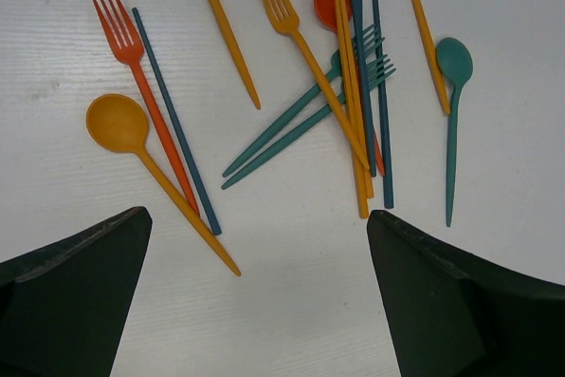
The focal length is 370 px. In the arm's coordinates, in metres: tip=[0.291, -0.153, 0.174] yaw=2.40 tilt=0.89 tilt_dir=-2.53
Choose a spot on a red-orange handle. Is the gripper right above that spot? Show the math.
Red-orange handle: pixel (160, 125)
Going straight down, the gripper lands at: (216, 190)
Gap right in the image ≈ -0.043 m
Gap up in the image ≈ 0.050 m
Image right, in the arm's axes = (cos(yaw), sin(yaw)) = (cos(2.40), sin(2.40)) = (-0.737, 0.675)
Image up, in the arm's axes = (-sin(yaw), cos(yaw)) = (-0.675, -0.737)
Move = gap right × image right + gap up × image up = -0.043 × (-0.737, 0.675) + 0.050 × (-0.675, -0.737) = (-0.002, -0.066) m
Target = tip + move = (0.291, -0.153) + (-0.002, -0.066) = (0.289, -0.219) m
Length of the move = √((-0.002)² + (-0.066)²) = 0.066 m
Lined up (within 0.02 m)? 0.066 ≥ 0.02, so no
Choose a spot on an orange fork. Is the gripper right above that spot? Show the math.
Orange fork: pixel (122, 37)
Going straight down, the gripper lands at: (216, 190)
Gap right in the image ≈ -0.071 m
Gap up in the image ≈ 0.115 m
Image right, in the arm's axes = (cos(yaw), sin(yaw)) = (cos(2.40), sin(2.40)) = (-0.737, 0.675)
Image up, in the arm's axes = (-sin(yaw), cos(yaw)) = (-0.675, -0.737)
Move = gap right × image right + gap up × image up = -0.071 × (-0.737, 0.675) + 0.115 × (-0.675, -0.737) = (-0.025, -0.133) m
Target = tip + move = (0.291, -0.153) + (-0.025, -0.133) = (0.266, -0.286) m
Length of the move = √((-0.025)² + (-0.133)²) = 0.135 m
Lined up (within 0.02 m)? 0.135 ≥ 0.02, so no
